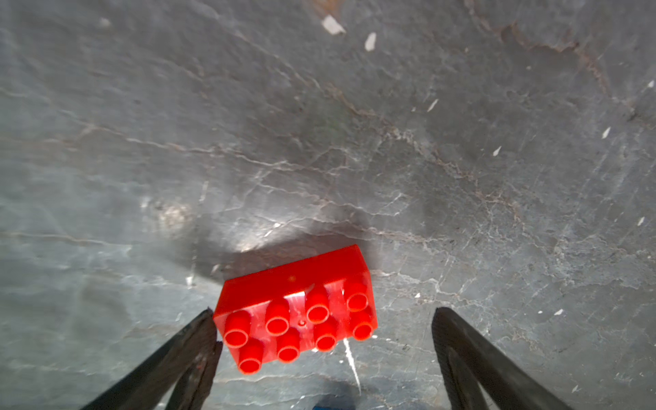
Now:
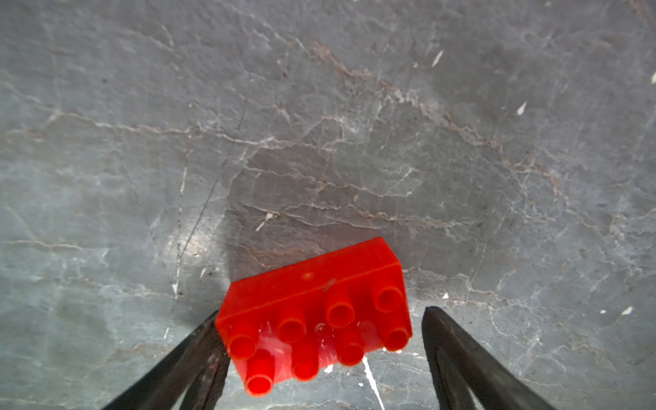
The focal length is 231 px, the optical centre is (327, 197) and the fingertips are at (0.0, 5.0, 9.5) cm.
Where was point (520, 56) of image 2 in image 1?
[500, 109]
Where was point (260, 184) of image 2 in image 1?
[271, 199]
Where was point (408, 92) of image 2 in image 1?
[404, 131]
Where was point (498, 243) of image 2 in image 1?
[465, 256]
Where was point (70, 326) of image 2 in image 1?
[93, 308]
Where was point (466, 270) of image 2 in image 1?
[436, 276]
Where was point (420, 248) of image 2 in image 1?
[401, 257]
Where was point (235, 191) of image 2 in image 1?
[249, 203]
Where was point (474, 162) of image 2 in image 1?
[453, 192]
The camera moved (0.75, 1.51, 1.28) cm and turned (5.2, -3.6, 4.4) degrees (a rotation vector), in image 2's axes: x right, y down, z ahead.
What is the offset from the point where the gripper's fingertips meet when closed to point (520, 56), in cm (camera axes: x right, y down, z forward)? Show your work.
In image 1: (500, 109)
Lens distortion: small
Corrected for the turn = (500, 109) rotated by (-5.2, 3.6, -4.4) degrees = (511, 115)
Disparity in y = 115 - 56 = 59 px
Pixels from centre = 115 - 197 = -82 px
Depth = (focal length * move down - pixels from centre * move ahead) / disparity = (231 * 1.51 - (-82) * 1.28) / 59 = (348.81 - (-104.96)) / 59 = 453.77 / 59 = 7.7 cm
Right of the camera ≈ 6.4 cm
Down from the camera ≈ -4.4 cm
Offset = (right, down, depth) - fingertips = (6.4, -4.4, 7.7) - (0.0, 5.0, 9.5) = (6.4, -9.4, -1.8) cm
Between the fingers? no
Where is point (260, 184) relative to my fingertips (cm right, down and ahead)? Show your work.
In image 1: (271, 199)
Lens distortion: small
Corrected for the turn = (271, 199) rotated by (-5.2, 3.6, -4.4) degrees = (287, 224)
Disparity in y = 224 - 184 = 40 px
Pixels from centre = 224 - 197 = 27 px
Depth = (focal length * move down - pixels from centre * move ahead) / disparity = (231 * 1.51 - 27 * 1.28) / 40 = (348.81 - 34.56) / 40 = 314.25 / 40 = 7.9 cm
Right of the camera = (x - centre x) * depth / focal length = (260 - 327) * 7.9 / 231 = -2.3 cm
Down from the camera = (y - centre y) * depth / focal length = (184 - 197) * 7.9 / 231 = -0.4 cm
Offset = (right, down, depth) - fingertips = (-2.3, -0.4, 7.9) - (0.0, 5.0, 9.5) = (-2.3, -5.4, -1.6) cm
Between the fingers? no
